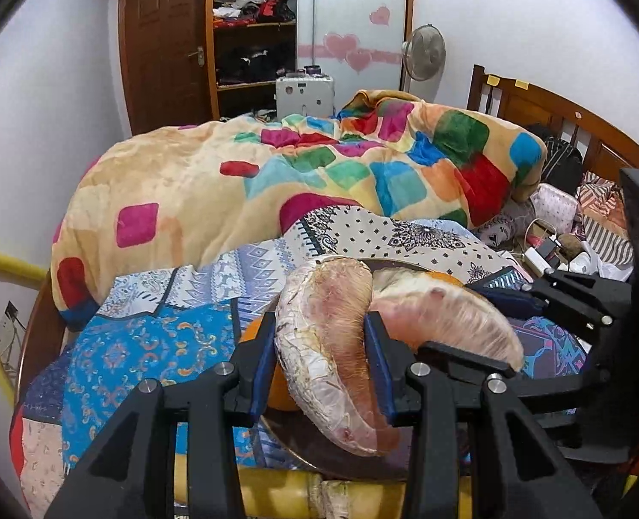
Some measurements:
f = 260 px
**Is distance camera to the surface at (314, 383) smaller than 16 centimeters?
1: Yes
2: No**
1

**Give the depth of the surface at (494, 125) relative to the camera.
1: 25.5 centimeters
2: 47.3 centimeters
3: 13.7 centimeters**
2

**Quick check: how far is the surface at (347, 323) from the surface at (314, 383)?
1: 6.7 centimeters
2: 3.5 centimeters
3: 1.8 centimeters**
2

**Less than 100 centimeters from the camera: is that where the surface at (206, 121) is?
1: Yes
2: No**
2

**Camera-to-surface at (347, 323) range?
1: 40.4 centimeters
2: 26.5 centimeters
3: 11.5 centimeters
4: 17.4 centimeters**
3

